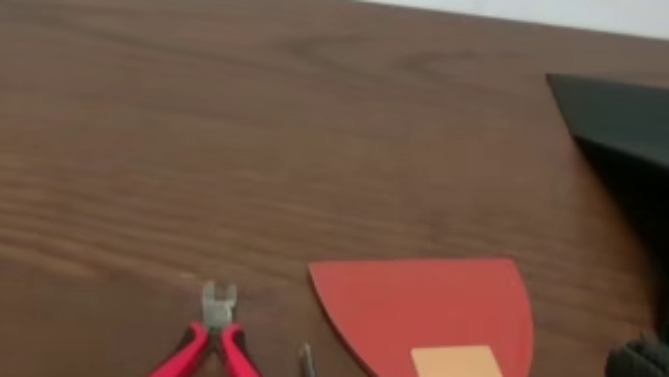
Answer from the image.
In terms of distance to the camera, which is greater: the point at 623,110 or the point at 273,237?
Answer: The point at 623,110
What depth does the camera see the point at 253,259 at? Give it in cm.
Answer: Roughly 35.2 centimetres
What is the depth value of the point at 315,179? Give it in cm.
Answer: Roughly 40.8 centimetres
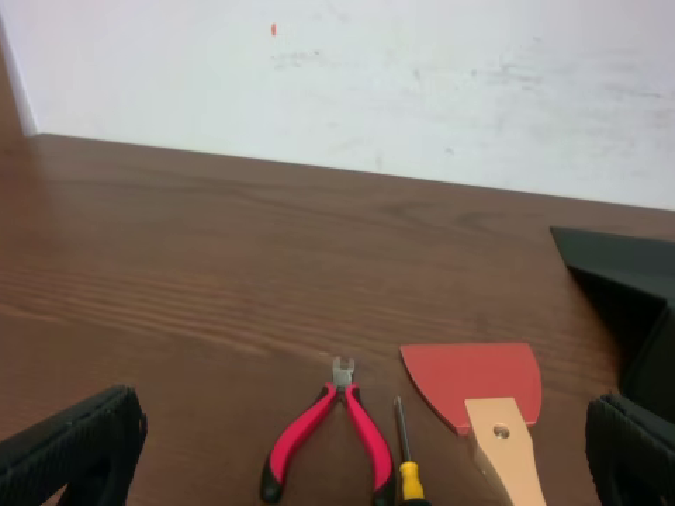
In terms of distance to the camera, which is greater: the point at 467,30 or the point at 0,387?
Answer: The point at 467,30
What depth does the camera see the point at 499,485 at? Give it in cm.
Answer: Roughly 24.0 centimetres
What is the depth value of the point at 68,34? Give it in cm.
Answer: Roughly 63.6 centimetres
